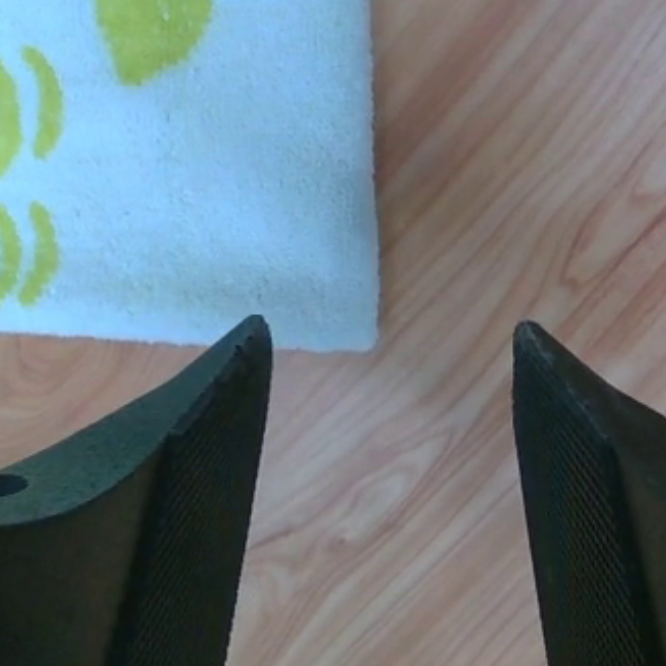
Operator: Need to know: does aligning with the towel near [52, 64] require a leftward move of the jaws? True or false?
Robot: true
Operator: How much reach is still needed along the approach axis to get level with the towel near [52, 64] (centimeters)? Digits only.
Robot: 6.6
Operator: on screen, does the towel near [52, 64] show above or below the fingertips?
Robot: above
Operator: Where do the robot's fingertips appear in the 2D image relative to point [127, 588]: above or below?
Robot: above
